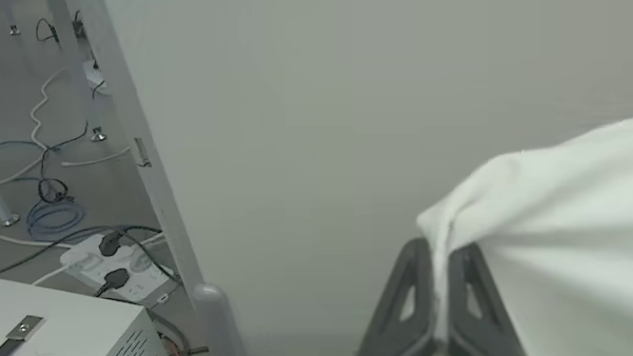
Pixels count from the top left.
Prompt: So how far away from us is the spot at pixel x=208, y=156 in this picture (inches)?
Response: Depth: 21.2 inches.

Prompt: Which is closer: the spot at pixel x=31, y=61, the spot at pixel x=141, y=143?
Response: The spot at pixel x=141, y=143 is nearer.

Prompt: Say the depth of the spot at pixel x=316, y=315. Report lengths in inches.
Response: About 25.2 inches.

Prompt: please estimate depth for the spot at pixel x=65, y=133
Report lengths in inches.
Response: Looks like 60.8 inches.

Prompt: Distance of the spot at pixel x=598, y=112 from camera < 10 inches?
Response: Nope

Prompt: Give an estimate of the distance between the spot at pixel x=65, y=133 and the spot at pixel x=208, y=156. Report lengths in inches.
Response: Best guess: 45.5 inches.

Prompt: How much distance separates the camera from the spot at pixel x=333, y=253 (inches)?
Response: Maybe 22.6 inches.

Prompt: Length of the straight line joining the spot at pixel x=316, y=315 and the spot at pixel x=333, y=253 (inches)?
Response: Approximately 4.4 inches.

